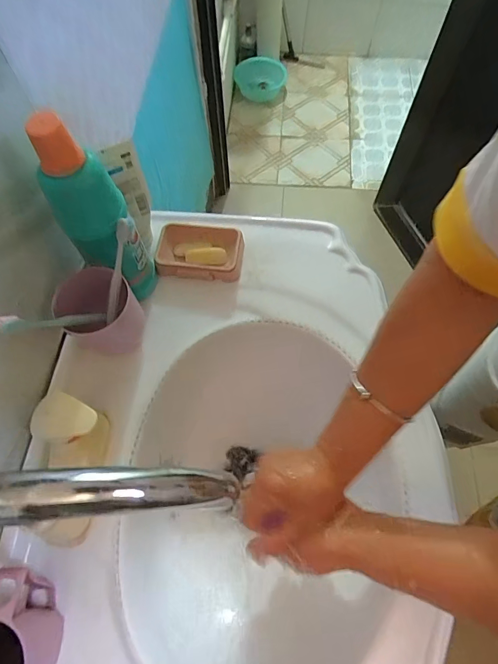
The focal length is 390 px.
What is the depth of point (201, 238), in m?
0.54
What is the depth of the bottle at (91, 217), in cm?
42.9
